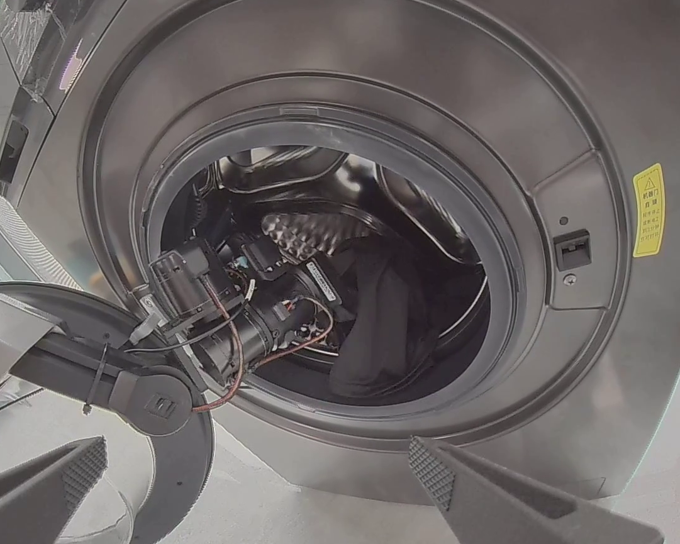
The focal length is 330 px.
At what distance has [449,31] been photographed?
5.05 inches

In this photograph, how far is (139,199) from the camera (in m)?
0.230

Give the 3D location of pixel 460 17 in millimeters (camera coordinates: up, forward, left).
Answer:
(108, 123, -59)

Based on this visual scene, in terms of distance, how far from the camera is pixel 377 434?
14.47 inches

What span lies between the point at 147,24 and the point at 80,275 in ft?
1.042

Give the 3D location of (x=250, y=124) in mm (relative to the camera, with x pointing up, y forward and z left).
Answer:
(86, 175, 49)

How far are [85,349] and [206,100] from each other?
0.192m

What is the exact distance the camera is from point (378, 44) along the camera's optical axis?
139mm

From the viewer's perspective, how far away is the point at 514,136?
0.508 feet

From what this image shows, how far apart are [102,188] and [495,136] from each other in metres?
0.288

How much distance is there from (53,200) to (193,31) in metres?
0.239

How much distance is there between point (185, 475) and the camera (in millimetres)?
358

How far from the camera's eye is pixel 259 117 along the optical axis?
0.171 metres

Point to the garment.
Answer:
(379,322)

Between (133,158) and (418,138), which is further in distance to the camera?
(133,158)

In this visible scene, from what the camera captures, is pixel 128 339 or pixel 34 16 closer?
pixel 34 16

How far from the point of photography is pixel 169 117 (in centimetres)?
18.0

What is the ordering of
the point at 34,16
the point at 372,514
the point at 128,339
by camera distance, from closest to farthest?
1. the point at 34,16
2. the point at 128,339
3. the point at 372,514
